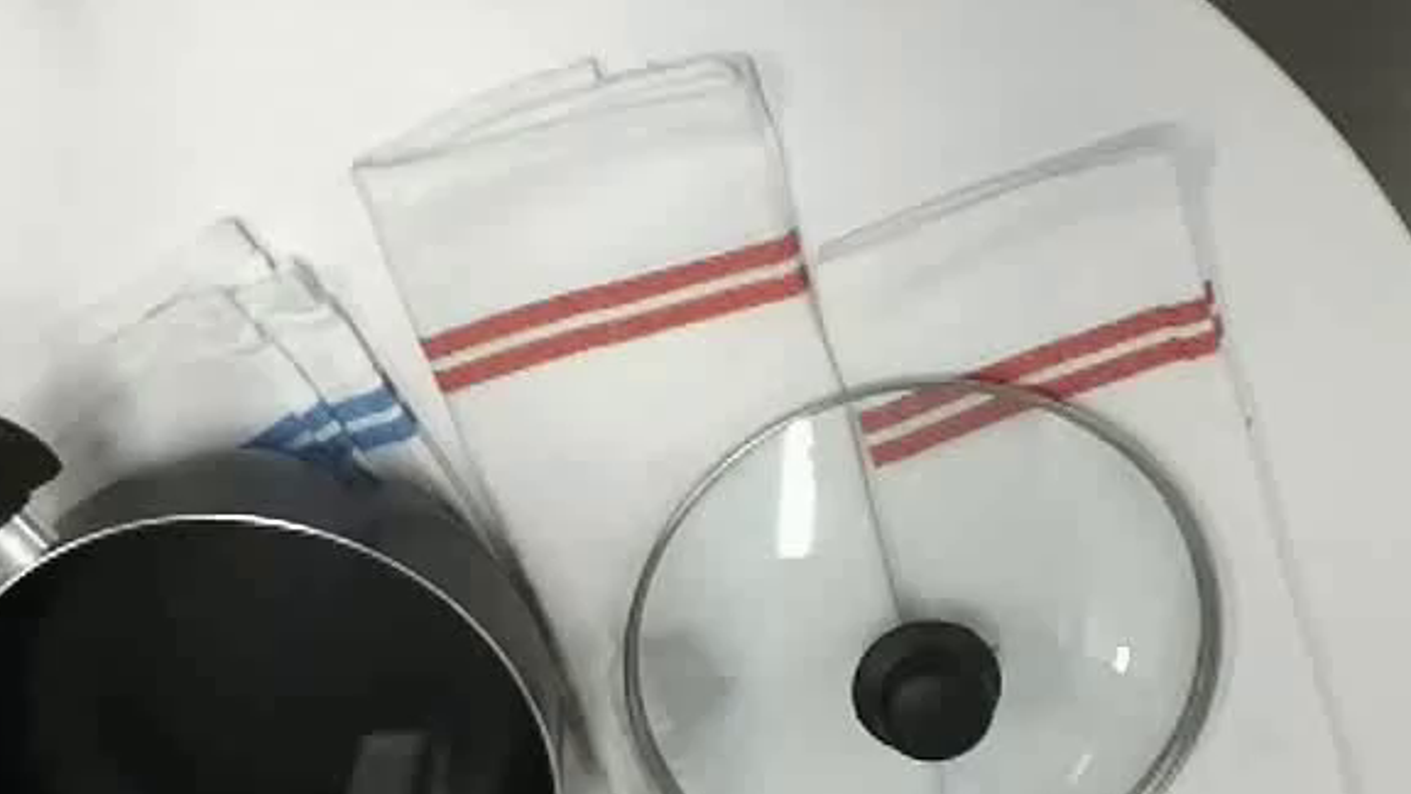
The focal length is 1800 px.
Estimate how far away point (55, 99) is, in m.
0.673
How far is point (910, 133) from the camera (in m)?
0.674
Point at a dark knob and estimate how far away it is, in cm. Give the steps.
Position in the image: (932, 667)
Edges: (863, 655), (990, 718)
Span in the image = sqrt((990 - 863)^2 + (718 - 655)^2) = 142 px
Actual span ≈ 5.6 cm
Depth = focal length * actual span / span in the image = 1800 * 5.6 / 142 = 71.0 cm
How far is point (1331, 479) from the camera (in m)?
0.731
